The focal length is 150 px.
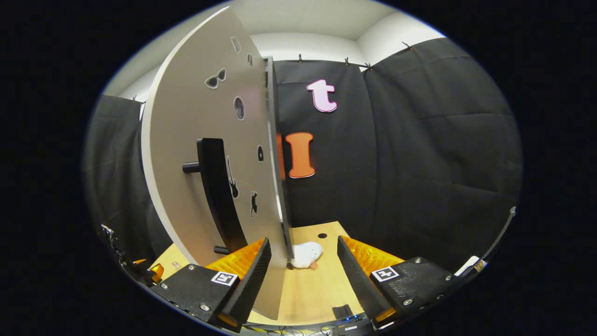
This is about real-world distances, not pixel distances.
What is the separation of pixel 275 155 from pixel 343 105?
2.702 feet

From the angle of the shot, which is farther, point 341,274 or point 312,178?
point 312,178

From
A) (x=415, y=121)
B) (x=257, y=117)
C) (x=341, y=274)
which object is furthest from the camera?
(x=415, y=121)

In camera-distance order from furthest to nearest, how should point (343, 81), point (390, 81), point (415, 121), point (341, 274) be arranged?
point (343, 81) → point (390, 81) → point (415, 121) → point (341, 274)

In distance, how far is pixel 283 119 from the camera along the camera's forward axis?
938mm

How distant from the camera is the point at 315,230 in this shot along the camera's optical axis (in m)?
0.948

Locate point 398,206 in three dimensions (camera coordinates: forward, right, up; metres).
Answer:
(0.850, 0.690, -0.283)

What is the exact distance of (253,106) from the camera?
308mm

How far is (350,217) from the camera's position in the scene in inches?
42.33

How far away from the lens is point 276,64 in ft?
2.835

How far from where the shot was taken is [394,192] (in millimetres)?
893

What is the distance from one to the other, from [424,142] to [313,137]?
28.33 inches

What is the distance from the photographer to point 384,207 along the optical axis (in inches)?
39.12

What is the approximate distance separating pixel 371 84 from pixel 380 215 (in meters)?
1.227

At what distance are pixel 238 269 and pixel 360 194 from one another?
1.098 m

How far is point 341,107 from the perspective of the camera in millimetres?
963

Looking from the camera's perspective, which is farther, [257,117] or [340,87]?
[340,87]

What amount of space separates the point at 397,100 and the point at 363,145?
473 millimetres

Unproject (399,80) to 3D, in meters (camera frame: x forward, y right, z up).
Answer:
(0.655, 0.681, 0.705)

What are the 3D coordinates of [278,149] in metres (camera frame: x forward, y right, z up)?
(0.443, -0.065, 0.074)

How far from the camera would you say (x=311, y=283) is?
0.464m

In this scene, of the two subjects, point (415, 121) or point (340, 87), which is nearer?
point (415, 121)

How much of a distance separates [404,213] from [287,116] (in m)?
1.092
